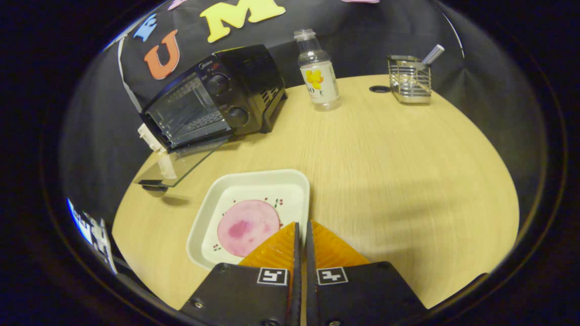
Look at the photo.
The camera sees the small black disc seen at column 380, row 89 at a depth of 323 millimetres.
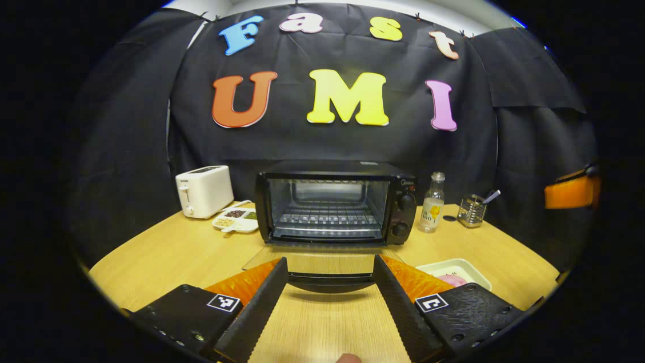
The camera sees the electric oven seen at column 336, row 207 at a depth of 528 millimetres.
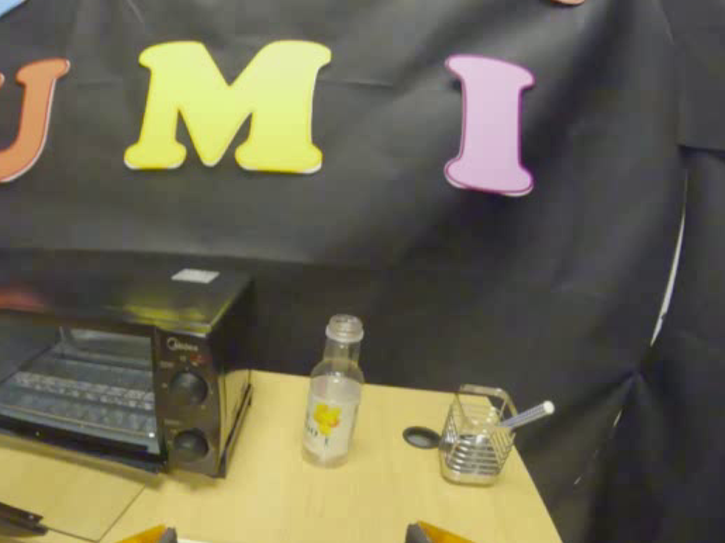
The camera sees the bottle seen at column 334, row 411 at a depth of 496 millimetres.
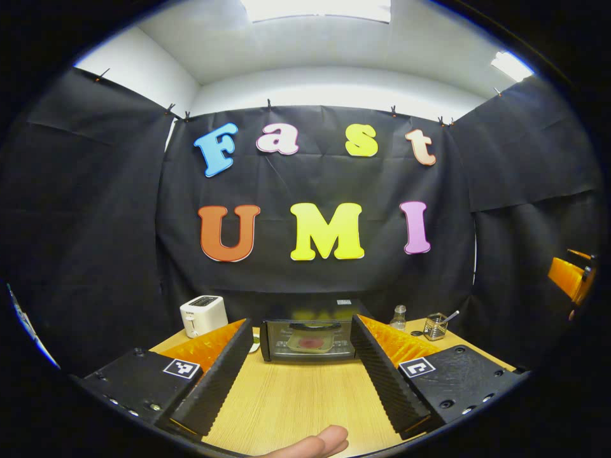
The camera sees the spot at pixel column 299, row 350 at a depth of 510 millimetres.
